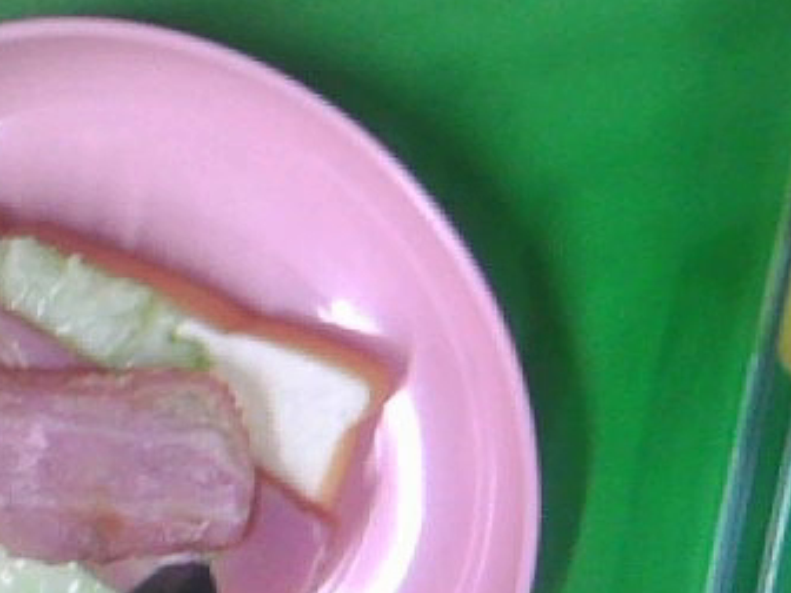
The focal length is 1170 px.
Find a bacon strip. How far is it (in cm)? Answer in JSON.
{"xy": [95, 467], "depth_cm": 26.8}
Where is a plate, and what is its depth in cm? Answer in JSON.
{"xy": [130, 135], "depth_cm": 28.4}
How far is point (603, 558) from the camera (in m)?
0.293
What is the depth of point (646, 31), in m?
0.277
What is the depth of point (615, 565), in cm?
29.3
